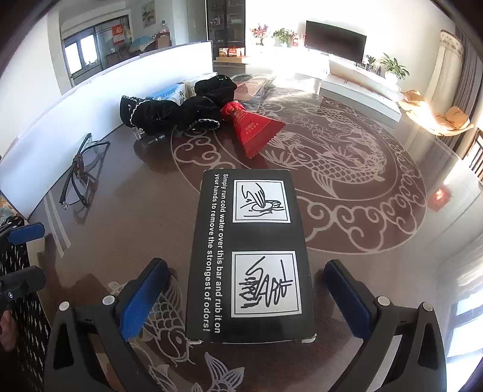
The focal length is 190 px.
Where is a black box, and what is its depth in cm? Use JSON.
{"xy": [250, 283], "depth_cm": 7.6}
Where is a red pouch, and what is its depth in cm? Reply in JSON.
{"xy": [255, 130], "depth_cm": 16.3}
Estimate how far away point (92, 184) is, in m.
0.163
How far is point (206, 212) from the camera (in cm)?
10.0
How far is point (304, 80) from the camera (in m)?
0.379
